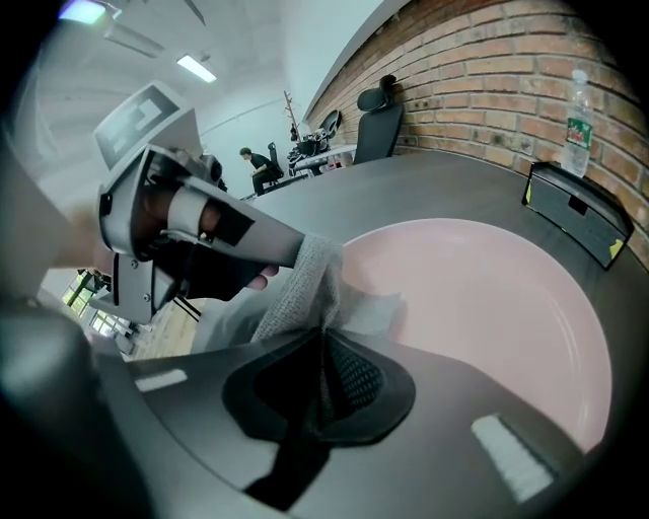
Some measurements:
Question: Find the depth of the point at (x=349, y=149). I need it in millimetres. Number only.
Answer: 1092

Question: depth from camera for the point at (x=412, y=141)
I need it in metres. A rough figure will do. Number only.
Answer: 0.64

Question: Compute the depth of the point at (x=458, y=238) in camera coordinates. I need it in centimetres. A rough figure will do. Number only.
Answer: 12

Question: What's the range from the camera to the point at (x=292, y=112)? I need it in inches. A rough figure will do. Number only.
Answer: 70

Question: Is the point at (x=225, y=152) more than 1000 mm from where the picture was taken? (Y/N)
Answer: Y

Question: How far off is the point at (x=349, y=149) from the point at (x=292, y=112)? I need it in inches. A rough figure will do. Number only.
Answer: 63

